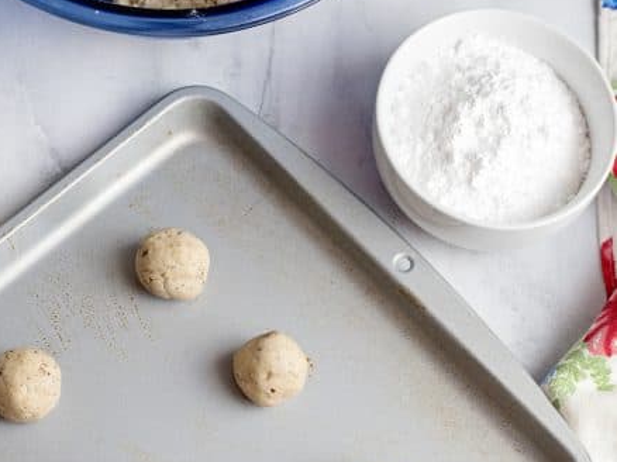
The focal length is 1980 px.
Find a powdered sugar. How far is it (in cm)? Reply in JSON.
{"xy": [489, 133], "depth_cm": 89.0}
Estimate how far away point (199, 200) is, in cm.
94.0
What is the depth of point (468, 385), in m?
0.919
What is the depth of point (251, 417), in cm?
91.1
